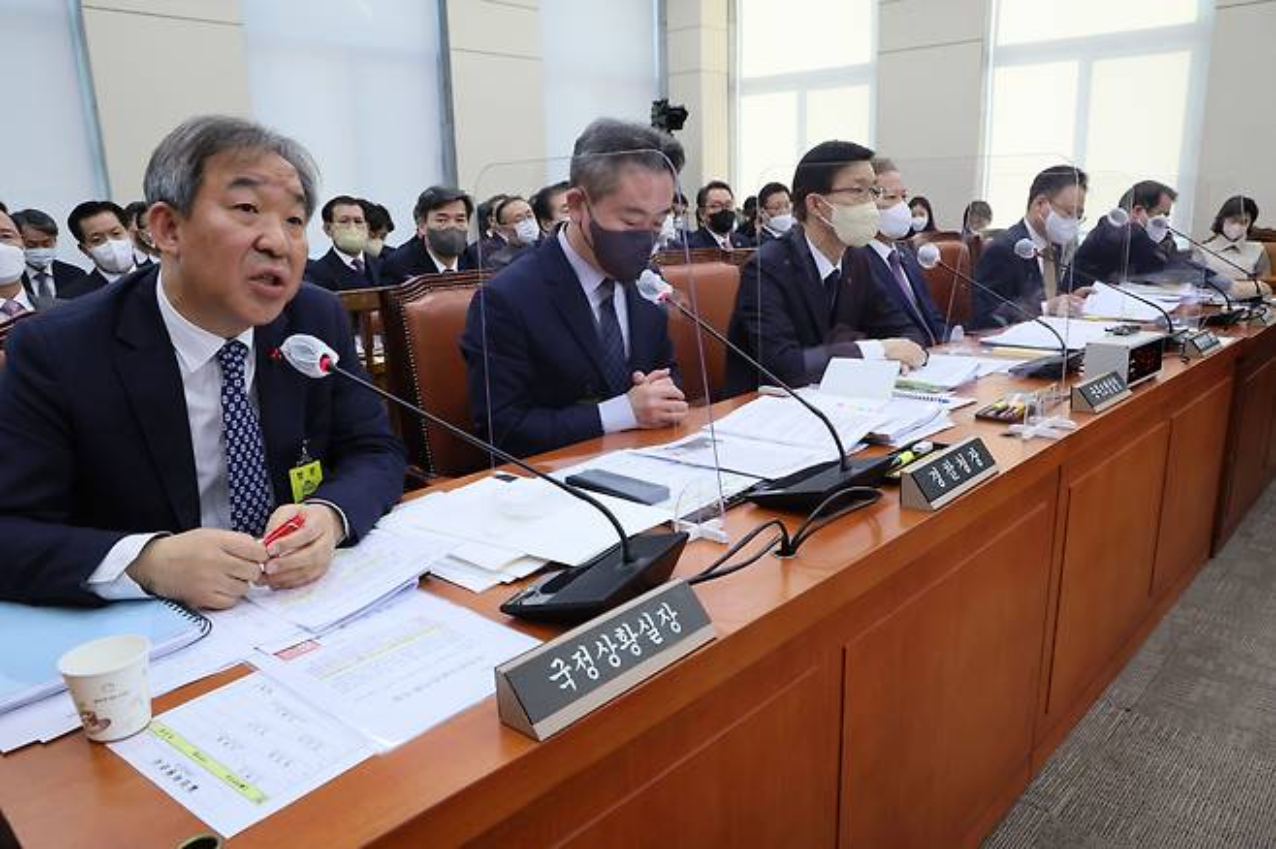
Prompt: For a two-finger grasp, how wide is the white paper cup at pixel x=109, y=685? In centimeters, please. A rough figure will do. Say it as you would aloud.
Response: Seven centimetres

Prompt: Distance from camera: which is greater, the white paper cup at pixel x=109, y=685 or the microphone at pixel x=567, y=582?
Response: The microphone

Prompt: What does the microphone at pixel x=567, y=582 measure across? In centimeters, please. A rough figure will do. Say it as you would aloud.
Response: Fourteen centimetres

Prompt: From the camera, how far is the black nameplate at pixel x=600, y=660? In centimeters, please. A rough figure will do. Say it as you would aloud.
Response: One hundred one centimetres

